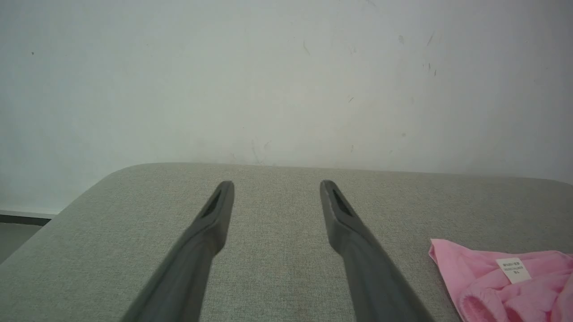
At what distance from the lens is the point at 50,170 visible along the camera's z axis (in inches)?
26.46

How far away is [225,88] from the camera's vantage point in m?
0.527

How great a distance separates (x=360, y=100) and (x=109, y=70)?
60.6cm

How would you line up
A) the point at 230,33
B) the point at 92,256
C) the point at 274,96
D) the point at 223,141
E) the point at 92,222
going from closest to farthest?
the point at 92,256
the point at 92,222
the point at 230,33
the point at 274,96
the point at 223,141

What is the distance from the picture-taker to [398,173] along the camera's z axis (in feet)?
1.485

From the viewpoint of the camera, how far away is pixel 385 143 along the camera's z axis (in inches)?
22.90

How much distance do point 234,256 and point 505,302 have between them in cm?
26.7

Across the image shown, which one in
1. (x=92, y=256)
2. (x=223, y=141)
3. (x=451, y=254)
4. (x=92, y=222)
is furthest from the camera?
(x=223, y=141)

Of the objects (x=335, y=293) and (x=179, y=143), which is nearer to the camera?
(x=335, y=293)

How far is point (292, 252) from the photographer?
0.848ft

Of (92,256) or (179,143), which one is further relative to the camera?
(179,143)

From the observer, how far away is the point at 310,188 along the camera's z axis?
1.264ft

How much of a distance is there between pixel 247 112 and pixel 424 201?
422 mm

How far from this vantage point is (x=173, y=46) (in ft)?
1.593

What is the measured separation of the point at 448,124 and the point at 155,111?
752 mm

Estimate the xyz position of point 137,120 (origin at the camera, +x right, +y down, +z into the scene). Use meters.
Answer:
(-0.387, -0.097, 0.576)

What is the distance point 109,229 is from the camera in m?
0.298

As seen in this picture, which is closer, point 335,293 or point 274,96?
point 335,293

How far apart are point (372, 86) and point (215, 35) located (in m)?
0.371

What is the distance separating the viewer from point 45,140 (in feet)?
2.024

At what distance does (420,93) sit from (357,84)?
0.498ft

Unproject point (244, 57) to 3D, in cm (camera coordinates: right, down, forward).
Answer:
(-8.9, -22.3, 49.2)

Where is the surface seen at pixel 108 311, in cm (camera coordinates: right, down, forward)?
(-16.9, 14.9, 20.2)
